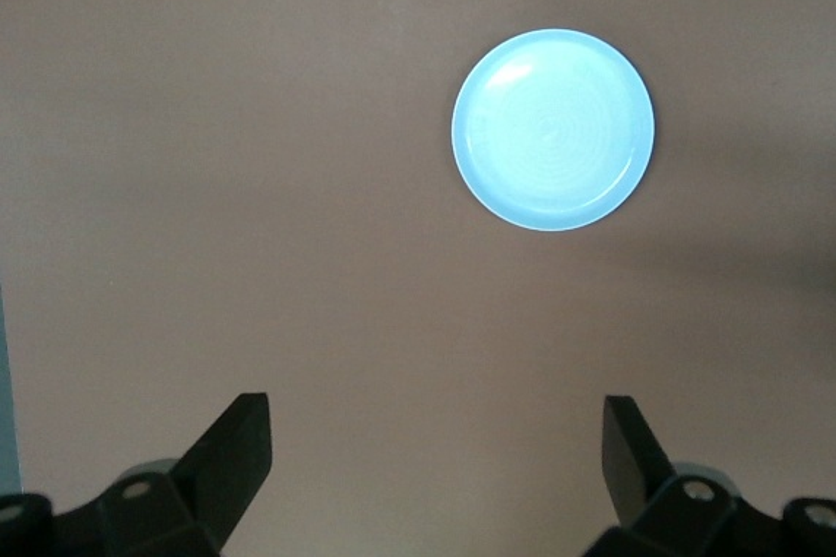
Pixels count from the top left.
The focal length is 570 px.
the light blue plate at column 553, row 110 offset from gripper (L/R) = Right: 8.5 cm
the light blue plate ahead of fingertips along the approach axis = 37.9 cm
gripper-frame up/down to the light blue plate = Up: 12.5 cm
